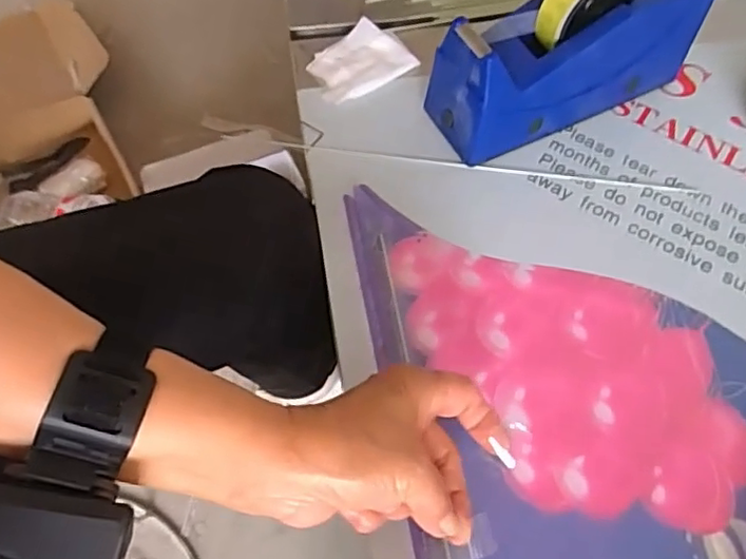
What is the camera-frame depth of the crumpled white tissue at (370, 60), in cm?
53.2
